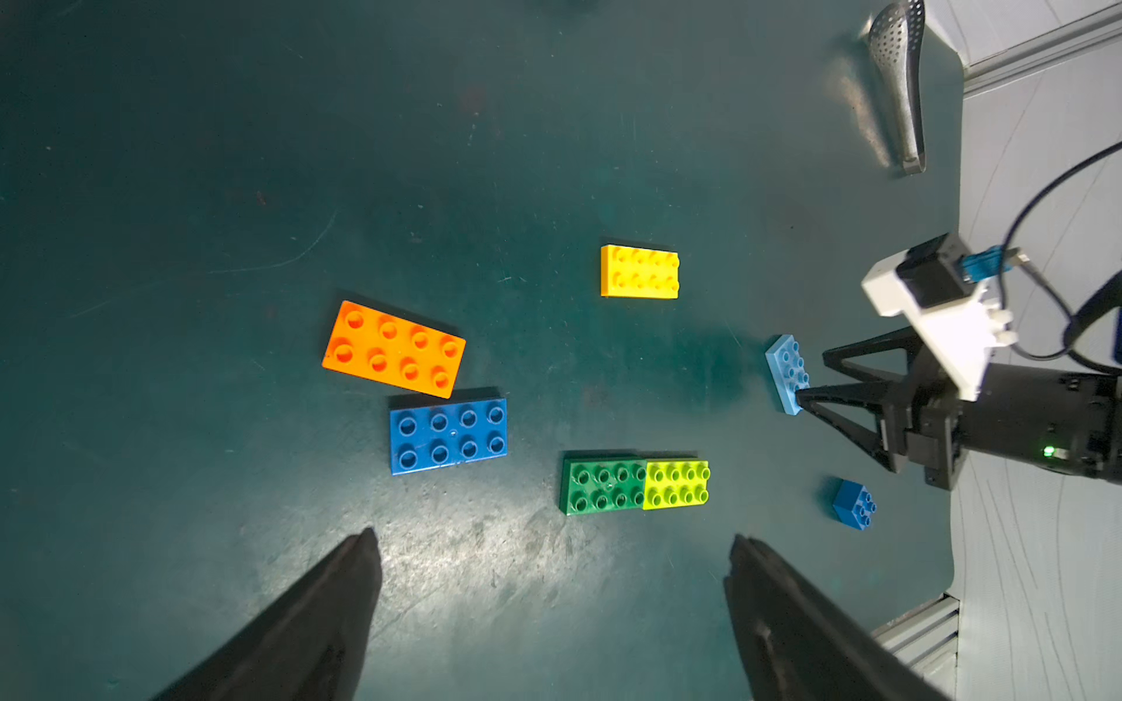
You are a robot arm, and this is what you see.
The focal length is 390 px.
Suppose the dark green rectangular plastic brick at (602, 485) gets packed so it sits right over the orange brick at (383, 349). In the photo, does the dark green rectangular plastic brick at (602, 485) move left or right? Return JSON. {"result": "left"}
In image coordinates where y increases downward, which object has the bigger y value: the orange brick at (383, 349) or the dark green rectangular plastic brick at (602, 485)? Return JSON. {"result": "the dark green rectangular plastic brick"}
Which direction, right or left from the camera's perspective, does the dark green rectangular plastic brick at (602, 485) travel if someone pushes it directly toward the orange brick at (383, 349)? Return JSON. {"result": "left"}
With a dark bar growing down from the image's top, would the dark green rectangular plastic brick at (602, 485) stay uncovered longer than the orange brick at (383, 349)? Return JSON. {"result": "yes"}
